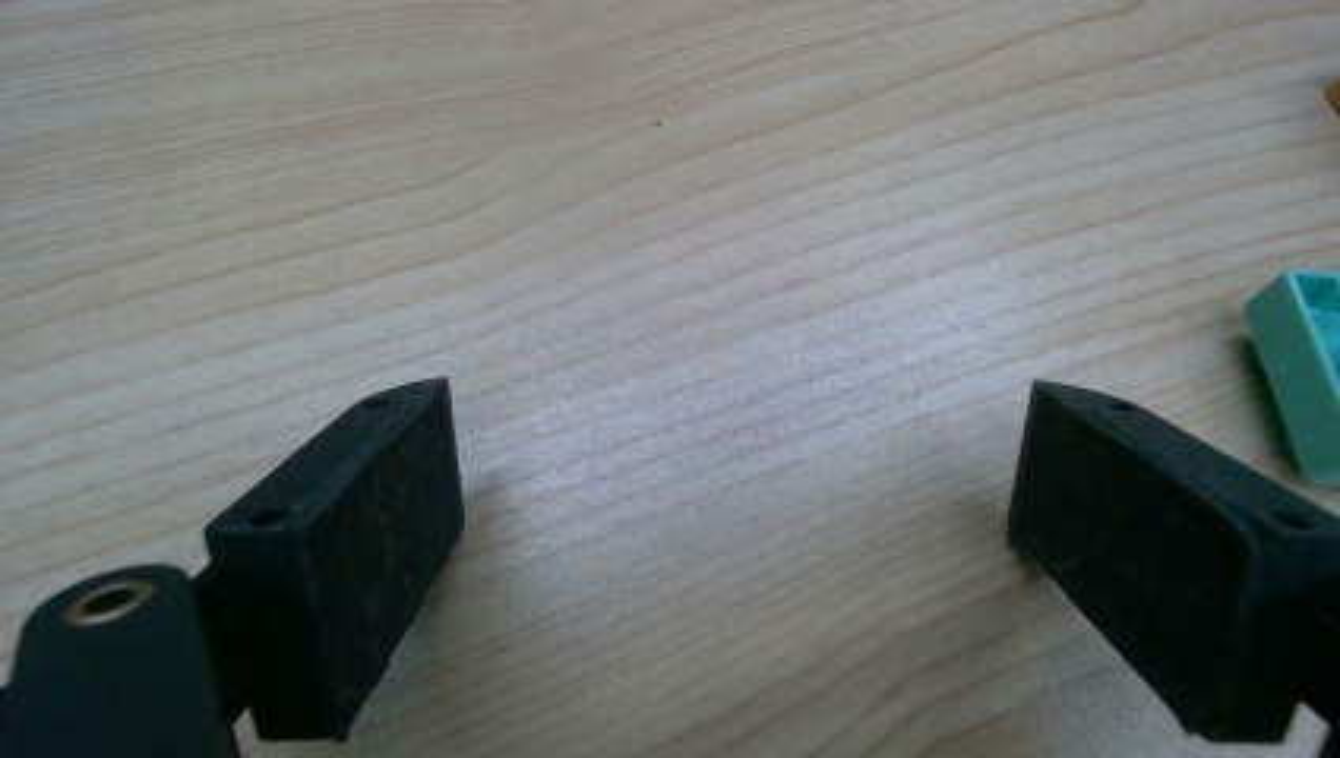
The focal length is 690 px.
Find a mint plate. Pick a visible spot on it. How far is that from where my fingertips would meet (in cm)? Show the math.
Where the fingertips would meet: at (728, 425), depth ≈ 11.4 cm
Mint plate: at (1303, 371), depth ≈ 10.0 cm
Forward = object depth - fingertip depth = 10.0 - 11.4 = -1.4 cm
Right of the fingertips ≈ 8.3 cm
Down from the fingertips ≈ -0.9 cm
Distance = √(forward² + right² + down²) = √((-1.4)² + 8.3² + (-0.9)²) = 8.5 cm
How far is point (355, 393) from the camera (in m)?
0.111
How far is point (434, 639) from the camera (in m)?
0.093
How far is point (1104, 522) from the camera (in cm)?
7.2
